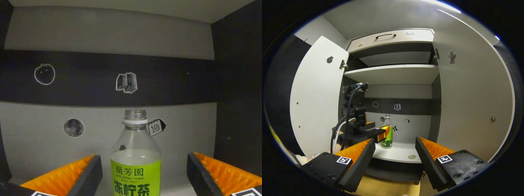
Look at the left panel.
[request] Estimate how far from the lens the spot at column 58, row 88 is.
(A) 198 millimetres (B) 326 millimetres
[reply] (B)
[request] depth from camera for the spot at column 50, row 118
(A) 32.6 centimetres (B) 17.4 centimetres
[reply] (A)
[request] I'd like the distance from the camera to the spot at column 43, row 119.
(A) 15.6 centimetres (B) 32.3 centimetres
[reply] (B)
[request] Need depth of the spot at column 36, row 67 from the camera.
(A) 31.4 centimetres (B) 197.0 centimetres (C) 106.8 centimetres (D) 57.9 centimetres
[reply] (A)
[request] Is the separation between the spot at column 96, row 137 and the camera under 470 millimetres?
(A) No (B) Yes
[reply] (B)
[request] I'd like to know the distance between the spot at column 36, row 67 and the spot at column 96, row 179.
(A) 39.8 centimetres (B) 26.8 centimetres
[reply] (B)
